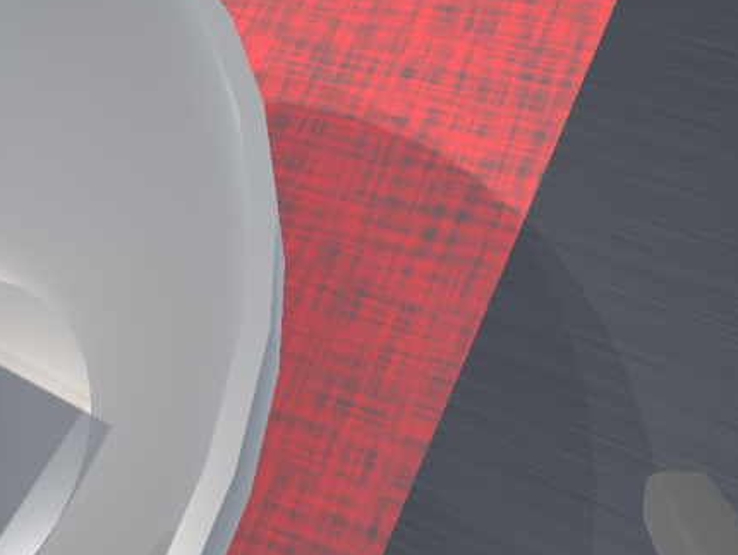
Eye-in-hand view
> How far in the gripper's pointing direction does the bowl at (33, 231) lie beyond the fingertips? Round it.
7 cm
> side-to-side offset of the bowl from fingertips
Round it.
Left 6 cm
